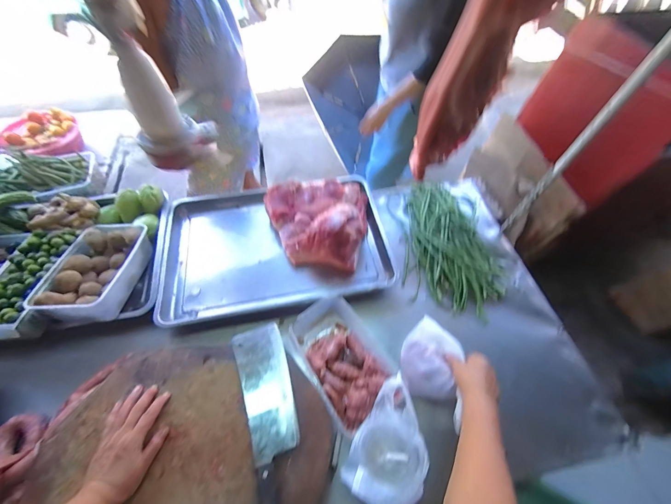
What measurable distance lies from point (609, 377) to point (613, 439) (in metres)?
1.10

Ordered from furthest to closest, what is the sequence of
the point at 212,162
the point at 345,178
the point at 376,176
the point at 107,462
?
the point at 376,176
the point at 212,162
the point at 345,178
the point at 107,462

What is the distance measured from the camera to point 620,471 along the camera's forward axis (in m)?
1.17

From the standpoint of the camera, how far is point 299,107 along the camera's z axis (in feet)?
7.72

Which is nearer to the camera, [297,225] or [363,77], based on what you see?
[297,225]

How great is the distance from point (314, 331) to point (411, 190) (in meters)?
0.52

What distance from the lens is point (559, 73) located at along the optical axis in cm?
124.1

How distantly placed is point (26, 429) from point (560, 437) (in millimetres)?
1055

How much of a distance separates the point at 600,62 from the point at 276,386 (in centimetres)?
156.9

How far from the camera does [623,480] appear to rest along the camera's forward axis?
1.15 meters

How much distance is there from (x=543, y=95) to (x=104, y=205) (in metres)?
1.82

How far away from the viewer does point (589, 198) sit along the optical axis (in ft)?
3.90

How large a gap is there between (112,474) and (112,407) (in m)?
0.12

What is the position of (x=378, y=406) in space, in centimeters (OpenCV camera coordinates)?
(8.0, 28.5, 52.5)

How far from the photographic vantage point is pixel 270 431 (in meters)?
0.49

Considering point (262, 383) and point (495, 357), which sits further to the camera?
point (495, 357)

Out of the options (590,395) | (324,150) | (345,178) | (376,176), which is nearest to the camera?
(590,395)

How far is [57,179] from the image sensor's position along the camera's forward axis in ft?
2.83

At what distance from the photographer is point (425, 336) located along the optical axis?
61.5 centimetres

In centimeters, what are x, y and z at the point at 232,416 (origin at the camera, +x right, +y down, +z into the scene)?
(-18.4, 29.3, 50.7)

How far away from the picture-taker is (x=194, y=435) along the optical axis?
0.49m

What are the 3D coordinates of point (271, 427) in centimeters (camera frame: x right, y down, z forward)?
(-11.2, 30.8, 49.8)

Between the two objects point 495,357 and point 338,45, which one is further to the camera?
point 338,45
